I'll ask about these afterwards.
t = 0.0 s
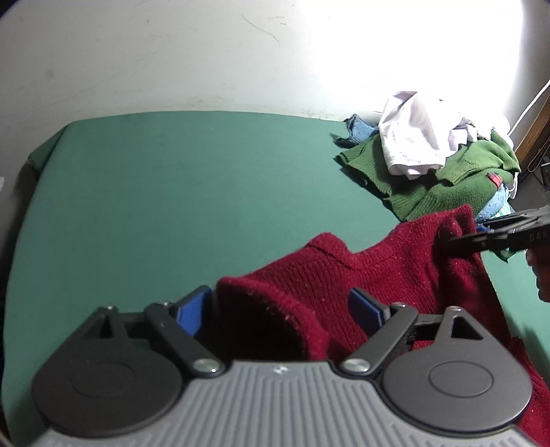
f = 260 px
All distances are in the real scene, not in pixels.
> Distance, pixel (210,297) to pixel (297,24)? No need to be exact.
35 centimetres
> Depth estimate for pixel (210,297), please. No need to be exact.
13 centimetres
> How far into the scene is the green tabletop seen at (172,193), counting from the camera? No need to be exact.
21 centimetres
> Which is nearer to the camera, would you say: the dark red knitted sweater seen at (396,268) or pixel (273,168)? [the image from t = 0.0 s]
The dark red knitted sweater seen at (396,268)
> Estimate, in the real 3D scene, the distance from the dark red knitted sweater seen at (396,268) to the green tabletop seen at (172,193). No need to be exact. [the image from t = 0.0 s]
21 centimetres
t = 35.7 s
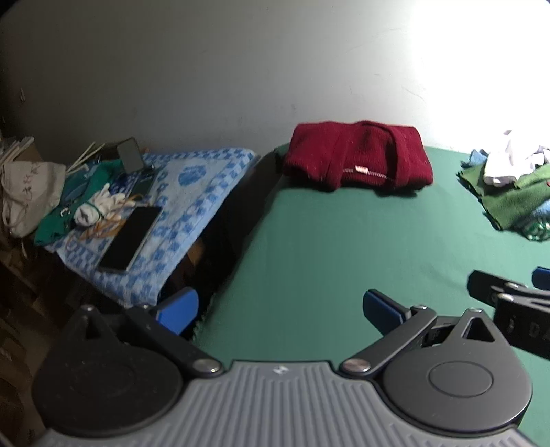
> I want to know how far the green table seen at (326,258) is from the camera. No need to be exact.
34 centimetres
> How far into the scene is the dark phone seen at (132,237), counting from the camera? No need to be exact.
42 centimetres
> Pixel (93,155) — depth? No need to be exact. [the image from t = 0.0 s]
21 centimetres
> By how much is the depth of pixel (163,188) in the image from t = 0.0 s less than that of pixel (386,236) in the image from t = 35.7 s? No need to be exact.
15 centimetres
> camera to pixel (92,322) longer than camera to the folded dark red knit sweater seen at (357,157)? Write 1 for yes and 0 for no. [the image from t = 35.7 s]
0
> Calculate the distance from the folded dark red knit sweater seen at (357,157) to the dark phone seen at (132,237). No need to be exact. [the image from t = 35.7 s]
44 centimetres
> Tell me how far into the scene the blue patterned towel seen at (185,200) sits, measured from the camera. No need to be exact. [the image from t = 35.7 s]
50 centimetres
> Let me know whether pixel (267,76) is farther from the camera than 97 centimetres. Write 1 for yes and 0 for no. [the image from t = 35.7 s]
0
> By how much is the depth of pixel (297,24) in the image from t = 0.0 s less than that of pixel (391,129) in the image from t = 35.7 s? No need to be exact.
18 centimetres
